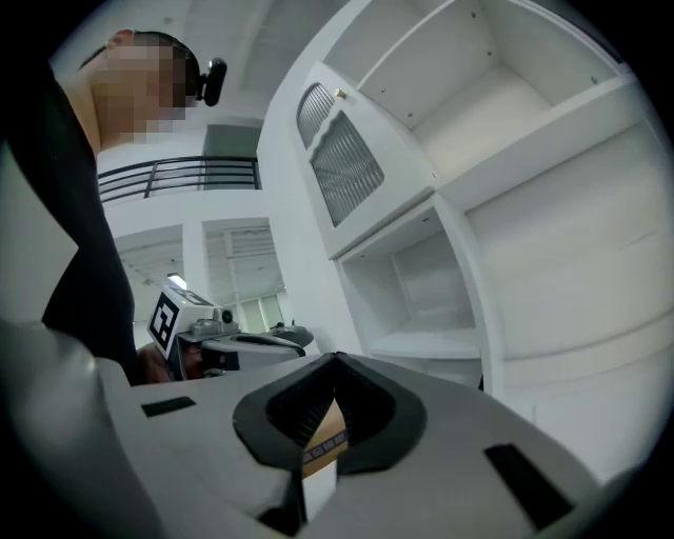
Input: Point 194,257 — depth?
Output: Roughly 133.6 cm
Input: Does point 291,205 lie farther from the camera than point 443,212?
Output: Yes
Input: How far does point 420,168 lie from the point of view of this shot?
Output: Roughly 20.0 cm
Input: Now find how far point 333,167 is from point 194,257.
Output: Roughly 177.7 cm
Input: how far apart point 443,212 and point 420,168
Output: Roughly 7.5 cm
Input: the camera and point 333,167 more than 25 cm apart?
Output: Yes
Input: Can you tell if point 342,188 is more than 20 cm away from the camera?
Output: Yes
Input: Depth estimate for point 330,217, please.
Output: Roughly 40.2 cm
